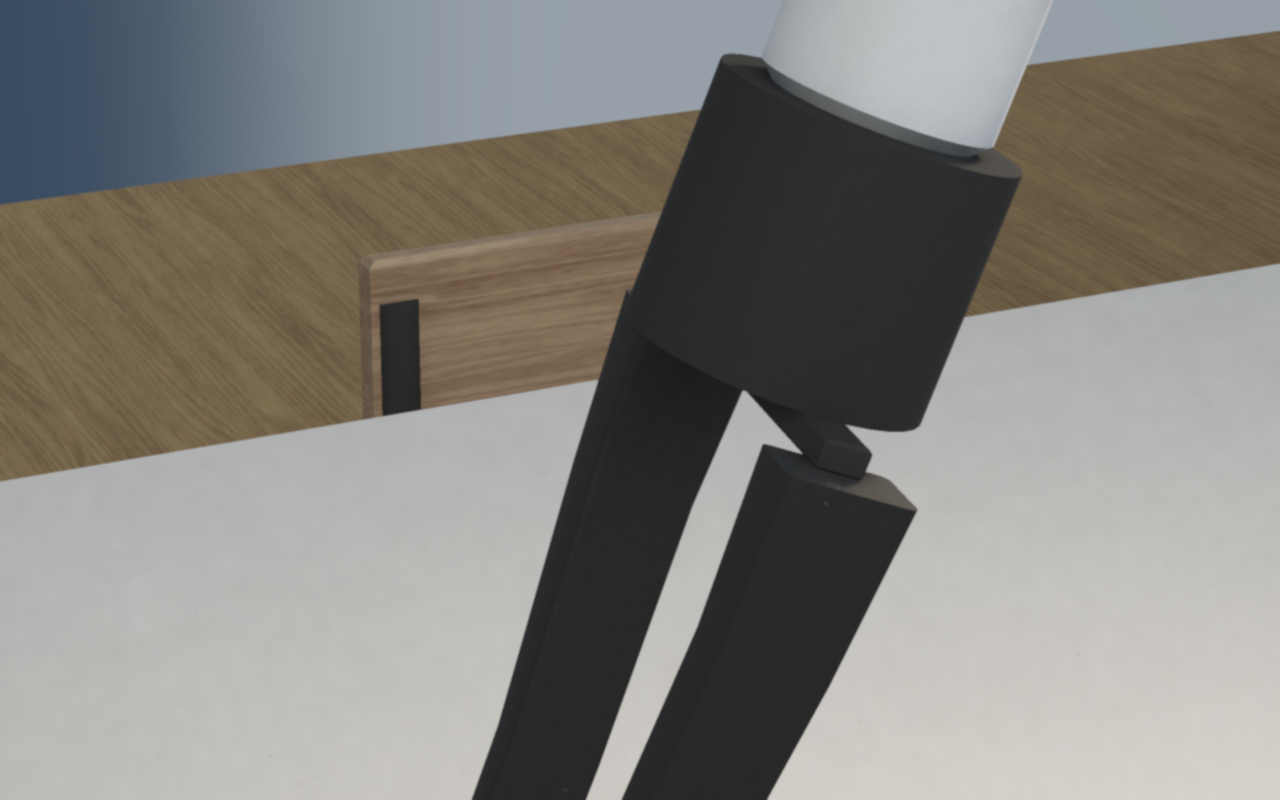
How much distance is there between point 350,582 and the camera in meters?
1.610

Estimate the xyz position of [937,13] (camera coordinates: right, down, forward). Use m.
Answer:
(0.054, -0.071, 0.594)

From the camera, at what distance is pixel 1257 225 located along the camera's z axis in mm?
4853

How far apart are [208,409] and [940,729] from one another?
278.7cm

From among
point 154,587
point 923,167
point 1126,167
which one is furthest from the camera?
point 1126,167

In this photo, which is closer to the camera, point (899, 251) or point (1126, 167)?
point (899, 251)

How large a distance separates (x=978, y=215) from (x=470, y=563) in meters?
1.041

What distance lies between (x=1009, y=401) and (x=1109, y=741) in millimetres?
402

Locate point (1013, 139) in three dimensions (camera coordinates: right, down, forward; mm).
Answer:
(601, -419, 5237)

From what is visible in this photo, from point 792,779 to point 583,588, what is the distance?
29.99 inches

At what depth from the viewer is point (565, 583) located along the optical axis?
0.678 metres

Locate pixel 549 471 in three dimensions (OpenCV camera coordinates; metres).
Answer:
(-0.048, 0.038, 1.738)

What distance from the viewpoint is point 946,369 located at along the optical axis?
1877mm

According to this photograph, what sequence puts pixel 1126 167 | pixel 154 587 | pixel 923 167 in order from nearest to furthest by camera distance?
pixel 923 167
pixel 154 587
pixel 1126 167

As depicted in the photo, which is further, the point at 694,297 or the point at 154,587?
the point at 154,587

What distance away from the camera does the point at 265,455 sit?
175.6 centimetres

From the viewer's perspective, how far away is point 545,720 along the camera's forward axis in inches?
26.91

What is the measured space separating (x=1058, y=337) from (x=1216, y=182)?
125.76 inches

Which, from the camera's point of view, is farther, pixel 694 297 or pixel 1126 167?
pixel 1126 167

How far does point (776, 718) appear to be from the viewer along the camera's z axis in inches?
23.80

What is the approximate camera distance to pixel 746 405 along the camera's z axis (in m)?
1.825

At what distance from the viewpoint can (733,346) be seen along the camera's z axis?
23.82 inches

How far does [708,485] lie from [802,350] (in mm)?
1120
